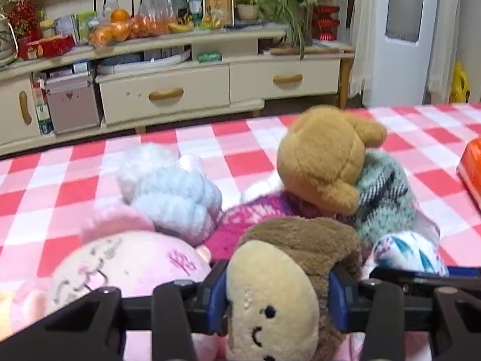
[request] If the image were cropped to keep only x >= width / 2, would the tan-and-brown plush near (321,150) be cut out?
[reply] no
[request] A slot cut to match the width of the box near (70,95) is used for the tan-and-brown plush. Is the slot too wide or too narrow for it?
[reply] too wide
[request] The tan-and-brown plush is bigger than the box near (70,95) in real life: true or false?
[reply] false
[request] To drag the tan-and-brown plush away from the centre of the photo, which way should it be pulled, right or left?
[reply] right
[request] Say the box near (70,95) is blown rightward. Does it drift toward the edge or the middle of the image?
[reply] the middle
